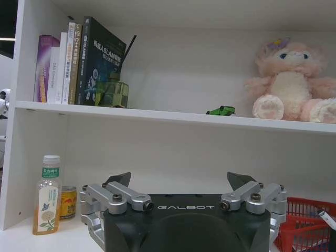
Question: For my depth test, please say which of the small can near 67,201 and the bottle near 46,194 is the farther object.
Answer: the small can

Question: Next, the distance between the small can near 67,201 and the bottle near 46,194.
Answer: about 10.1cm

